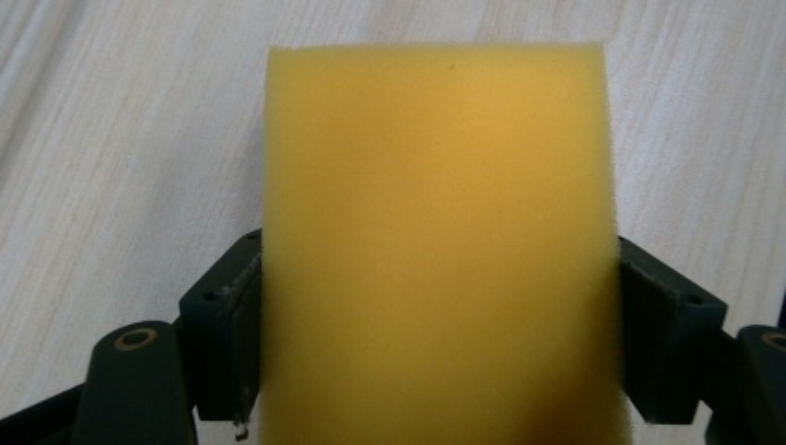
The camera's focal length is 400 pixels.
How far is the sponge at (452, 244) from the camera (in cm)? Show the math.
True size ≈ 6.9 cm
Endpoints: (264, 244), (618, 244)
Size in pixels = 618 - 264 = 354 px
Depth = focal length × true size / size in pixels = 400 × 6.9 / 354 = 7.8 cm
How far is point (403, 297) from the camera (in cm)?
7.4
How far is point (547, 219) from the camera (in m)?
0.076
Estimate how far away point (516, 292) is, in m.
0.074
